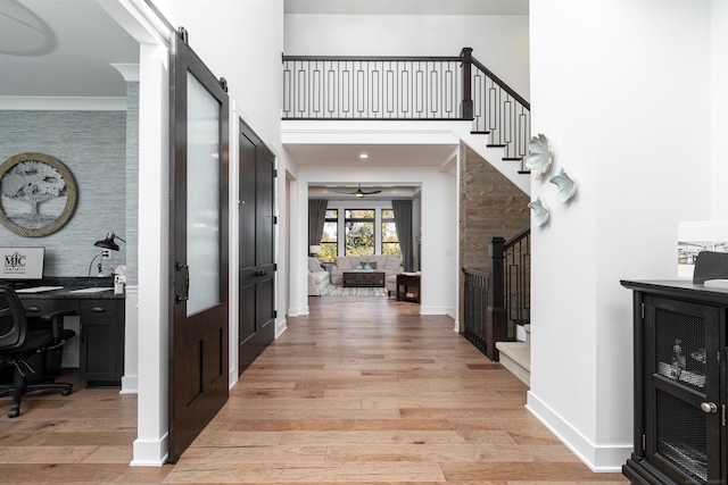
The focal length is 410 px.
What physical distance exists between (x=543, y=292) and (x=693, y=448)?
1.24 m

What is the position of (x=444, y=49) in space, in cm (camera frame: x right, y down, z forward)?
(142, -342, 717)

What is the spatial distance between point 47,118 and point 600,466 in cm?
540

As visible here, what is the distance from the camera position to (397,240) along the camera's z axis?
1389cm

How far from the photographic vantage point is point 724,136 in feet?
6.81

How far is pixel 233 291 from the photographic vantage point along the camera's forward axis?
3.51m

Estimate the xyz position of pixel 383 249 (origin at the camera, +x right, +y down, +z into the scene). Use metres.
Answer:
(0.69, 0.24, 13.99)

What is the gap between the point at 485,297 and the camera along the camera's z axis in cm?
505

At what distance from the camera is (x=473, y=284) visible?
17.7 ft

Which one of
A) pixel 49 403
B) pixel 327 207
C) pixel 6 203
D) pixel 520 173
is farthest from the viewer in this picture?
pixel 327 207

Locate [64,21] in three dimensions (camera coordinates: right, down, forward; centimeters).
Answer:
(-204, -151, 276)

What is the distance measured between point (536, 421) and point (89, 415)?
3.08m

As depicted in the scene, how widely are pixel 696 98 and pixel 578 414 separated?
182 cm

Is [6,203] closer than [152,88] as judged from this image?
No

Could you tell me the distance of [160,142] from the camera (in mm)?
2186

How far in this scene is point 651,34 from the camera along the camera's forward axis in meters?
2.13

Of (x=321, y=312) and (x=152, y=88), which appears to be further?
(x=321, y=312)

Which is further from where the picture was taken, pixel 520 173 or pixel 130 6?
pixel 520 173

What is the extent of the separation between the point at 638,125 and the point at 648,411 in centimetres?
142

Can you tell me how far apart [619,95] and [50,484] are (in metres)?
3.50

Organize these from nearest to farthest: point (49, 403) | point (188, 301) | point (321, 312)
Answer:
point (188, 301) → point (49, 403) → point (321, 312)

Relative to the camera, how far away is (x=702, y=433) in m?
1.57

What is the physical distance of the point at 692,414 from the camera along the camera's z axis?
1.61 m
